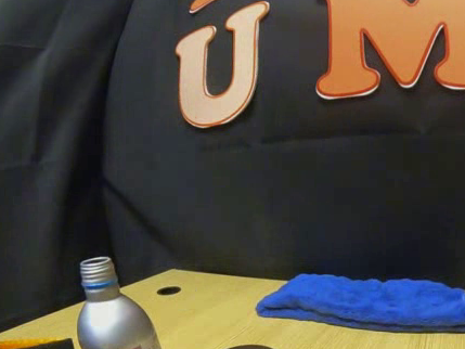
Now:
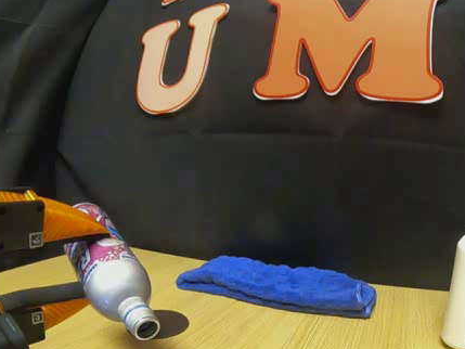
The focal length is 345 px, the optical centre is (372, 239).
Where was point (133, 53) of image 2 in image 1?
[169, 66]
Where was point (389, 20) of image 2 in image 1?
[456, 2]
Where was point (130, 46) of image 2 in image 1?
[163, 58]
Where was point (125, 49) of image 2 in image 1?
[158, 62]
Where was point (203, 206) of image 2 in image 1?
[274, 221]
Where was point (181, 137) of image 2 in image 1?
[240, 149]
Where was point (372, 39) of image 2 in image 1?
[442, 24]
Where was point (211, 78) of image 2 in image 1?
[264, 82]
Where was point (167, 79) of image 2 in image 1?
[213, 88]
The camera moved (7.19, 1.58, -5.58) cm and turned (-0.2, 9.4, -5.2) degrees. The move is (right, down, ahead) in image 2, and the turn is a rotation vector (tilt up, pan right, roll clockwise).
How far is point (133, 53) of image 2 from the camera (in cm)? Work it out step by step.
Same point in image 1: (169, 66)
Lens distortion: too large to triangulate
Depth ≈ 66.1 cm
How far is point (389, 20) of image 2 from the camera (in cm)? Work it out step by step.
Same point in image 1: (456, 2)
Lens distortion: too large to triangulate
Depth ≈ 51.0 cm
